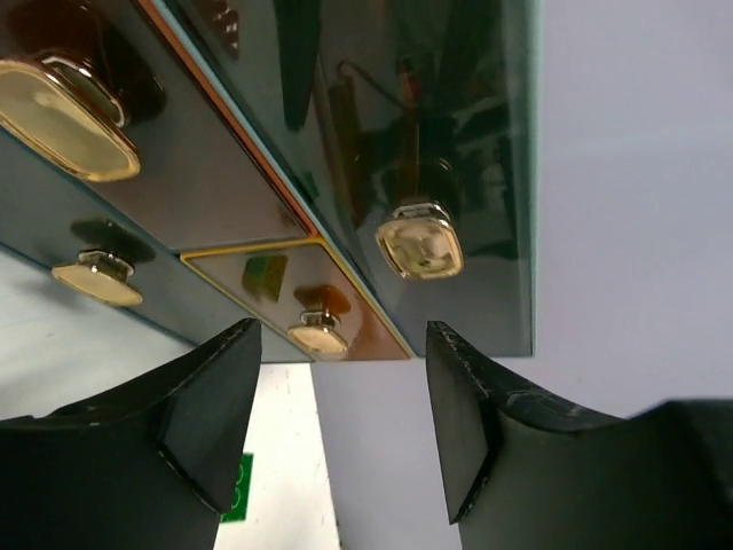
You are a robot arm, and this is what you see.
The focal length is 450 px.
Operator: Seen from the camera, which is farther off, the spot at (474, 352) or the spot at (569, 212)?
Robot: the spot at (569, 212)
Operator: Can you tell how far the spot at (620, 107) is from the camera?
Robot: 0.433 metres
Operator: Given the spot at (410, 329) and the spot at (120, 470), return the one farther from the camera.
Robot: the spot at (410, 329)
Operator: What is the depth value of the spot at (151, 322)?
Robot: 0.288 metres
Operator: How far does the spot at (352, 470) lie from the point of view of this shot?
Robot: 0.583 metres
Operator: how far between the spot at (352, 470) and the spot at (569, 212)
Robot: 0.408 metres
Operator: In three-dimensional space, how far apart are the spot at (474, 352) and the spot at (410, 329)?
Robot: 0.154 metres
